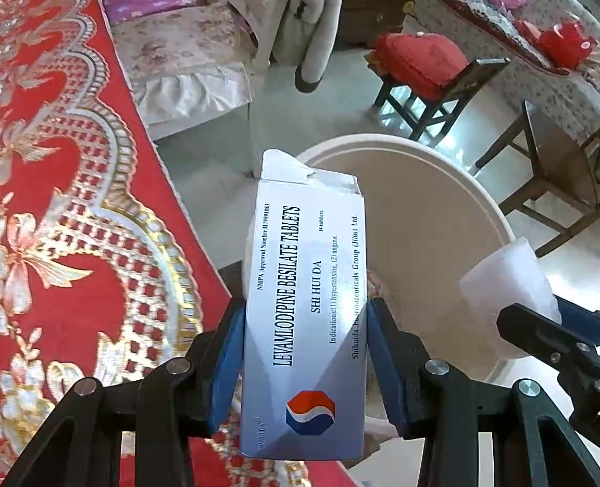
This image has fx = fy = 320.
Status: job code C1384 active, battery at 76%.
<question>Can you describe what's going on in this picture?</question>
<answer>A black gripper is holding a small printed carton above a round, pale bin, beside a red cloth with gold patterns, with wooden chairs in the background.</answer>
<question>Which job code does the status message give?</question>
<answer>The job code is C1384.</answer>
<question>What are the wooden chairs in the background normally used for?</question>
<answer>They are normally used for sitting on.</answer>
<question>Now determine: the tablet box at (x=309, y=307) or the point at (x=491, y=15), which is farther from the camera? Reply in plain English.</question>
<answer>Comparing how far the tablet box at (x=309, y=307) and the point at (x=491, y=15) are from the camera, the farther is the point at (x=491, y=15).</answer>
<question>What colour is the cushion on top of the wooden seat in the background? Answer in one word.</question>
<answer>Red</answer>
